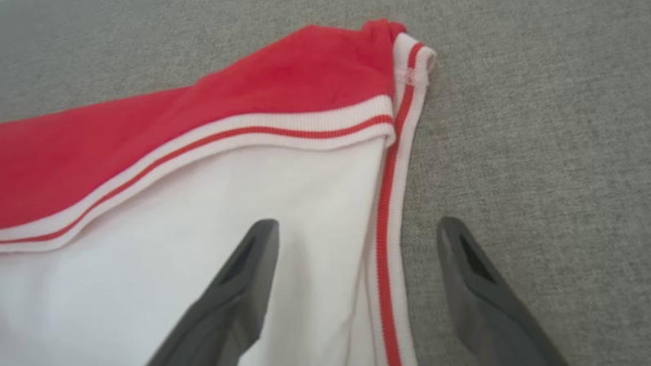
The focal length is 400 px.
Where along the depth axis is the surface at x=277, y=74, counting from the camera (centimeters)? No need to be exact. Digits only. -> 14
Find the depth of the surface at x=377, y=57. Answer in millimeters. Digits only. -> 135
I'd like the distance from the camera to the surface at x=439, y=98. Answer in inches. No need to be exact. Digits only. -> 5
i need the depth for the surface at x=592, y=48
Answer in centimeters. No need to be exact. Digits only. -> 13
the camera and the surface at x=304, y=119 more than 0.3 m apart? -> No.
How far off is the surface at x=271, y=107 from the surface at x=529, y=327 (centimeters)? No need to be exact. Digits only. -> 10
